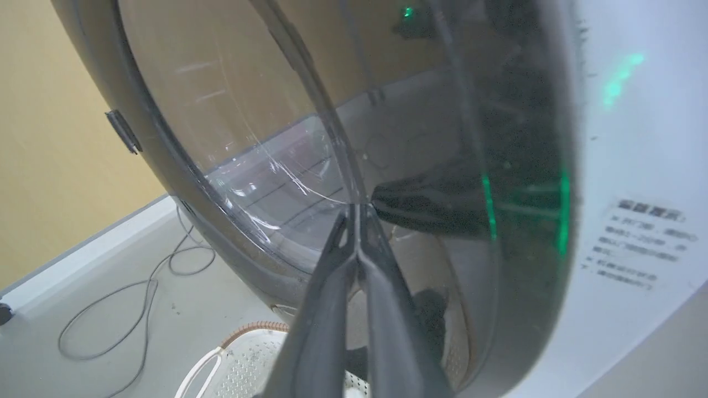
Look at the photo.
Operator: In terms of distance to the camera, which is greater: point (64, 139) or point (126, 115)?
Robot: point (64, 139)
Operator: Does point (635, 160) or point (91, 201) sit farther from the camera?
Robot: point (91, 201)
Operator: Which is nearest the camera out of point (203, 270) and point (145, 76)?
Robot: point (145, 76)
Operator: Please report the distance between the lens and point (61, 277). Answer in cm. Digits only.
Robot: 80.9
Operator: Using depth, how far is point (203, 270) from point (145, 76) (cm)? Digits only.
Robot: 64.1
